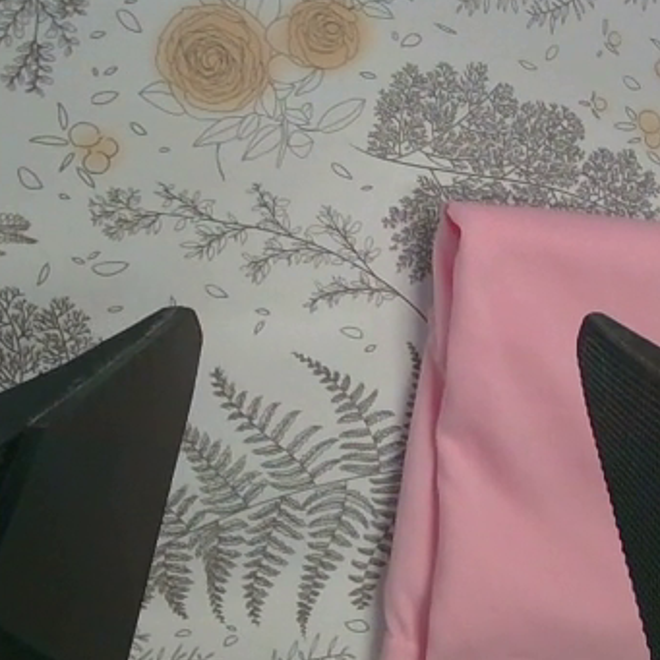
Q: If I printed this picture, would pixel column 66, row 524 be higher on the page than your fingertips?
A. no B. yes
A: A
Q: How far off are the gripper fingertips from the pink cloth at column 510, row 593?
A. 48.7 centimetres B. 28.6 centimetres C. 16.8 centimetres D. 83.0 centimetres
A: C
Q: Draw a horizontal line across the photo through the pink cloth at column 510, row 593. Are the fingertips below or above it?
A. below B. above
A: B
